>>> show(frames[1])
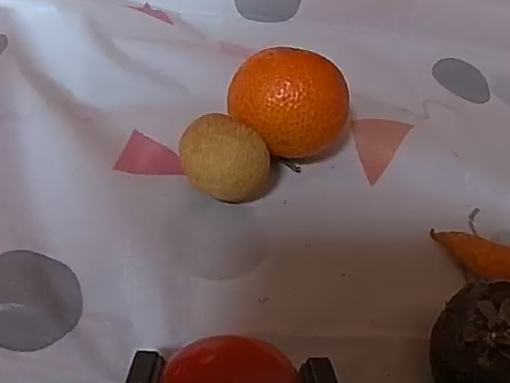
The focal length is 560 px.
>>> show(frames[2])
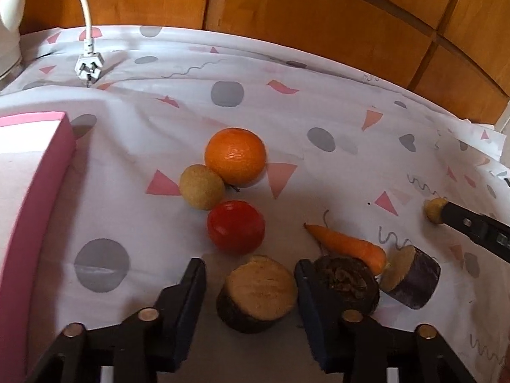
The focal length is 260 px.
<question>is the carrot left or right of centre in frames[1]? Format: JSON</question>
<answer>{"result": "right"}</answer>
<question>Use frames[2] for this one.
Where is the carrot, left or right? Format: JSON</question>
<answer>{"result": "right"}</answer>
